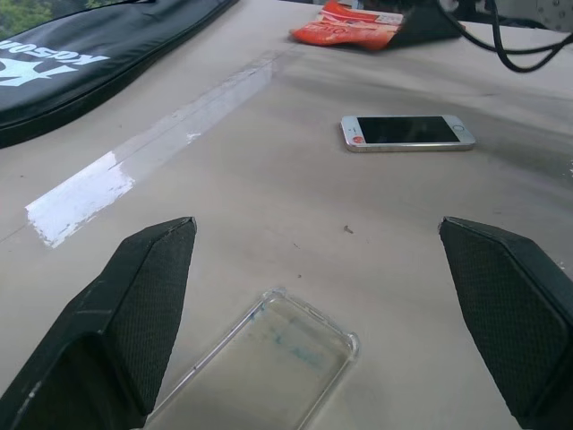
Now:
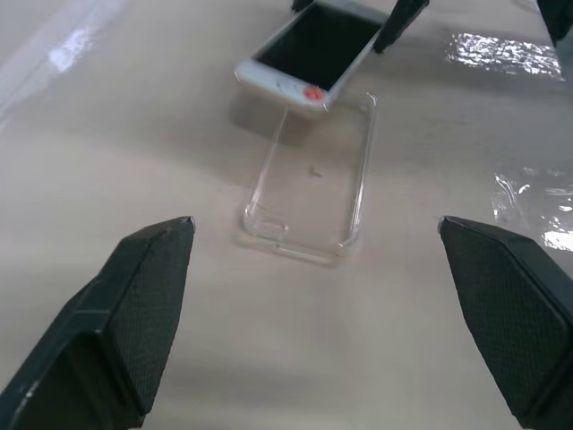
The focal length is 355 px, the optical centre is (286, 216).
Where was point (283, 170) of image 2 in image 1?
[319, 221]
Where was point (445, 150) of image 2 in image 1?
hidden
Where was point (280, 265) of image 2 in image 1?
[295, 288]
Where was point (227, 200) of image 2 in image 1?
[269, 234]
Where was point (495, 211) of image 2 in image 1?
hidden
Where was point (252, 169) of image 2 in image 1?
[295, 217]
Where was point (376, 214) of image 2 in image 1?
[389, 268]
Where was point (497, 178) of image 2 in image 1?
hidden
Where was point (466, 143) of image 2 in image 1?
hidden
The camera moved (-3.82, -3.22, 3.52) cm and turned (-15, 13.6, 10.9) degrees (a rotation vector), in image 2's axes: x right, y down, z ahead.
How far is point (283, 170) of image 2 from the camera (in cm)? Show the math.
In image 1: (319, 221)
Lens distortion: small
With the camera's turn undone = (319, 221) rotated by (15, -13.6, -10.9) degrees = (225, 128)
Parallax in x = 225 − 283 = -58 px
Pixels from centre = 225 − 286 = -61 px
Depth = (focal length × move right − pixels from centre × move ahead) ÷ parallax = (355 × (-3.82) − (-61) × 3.52) ÷ (-58) = (-1356.1 − (-214.72)) ÷ (-58) = -1141.38 ÷ (-58) = 19.7 cm
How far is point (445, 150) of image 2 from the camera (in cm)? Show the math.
In image 1: hidden, so can't triangulate
Estimated depth ≈ 21.6 cm
